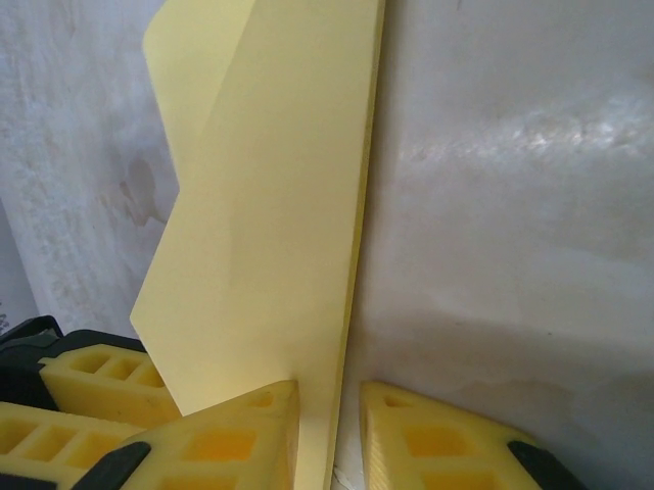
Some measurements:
<question>Tell which is farther away: the spot at 635,203 or the spot at 349,89.</question>
<answer>the spot at 349,89</answer>
<question>How much is the distance from the spot at 498,361 to the spot at 349,89 in centimetres?</question>
<answer>approximately 5.3 cm</answer>
<question>In terms of distance from the camera, does the plane near 266,204 exceed the spot at 524,350?</question>
<answer>yes</answer>
<question>Let me check the distance from the spot at 458,310 to the plane near 266,204. Give it in centimetres.</question>
<answer>approximately 4.6 cm</answer>
<question>From this vantage point, how far off is the spot at 498,361 in centimetres?</question>
<answer>approximately 6.7 cm</answer>
<question>How far away does the spot at 458,310 sit from the point where this was shot in centimetres?</question>
<answer>approximately 7.0 cm</answer>
<question>Is distance camera to the spot at 329,51 smaller than 10 cm?</question>
<answer>yes</answer>
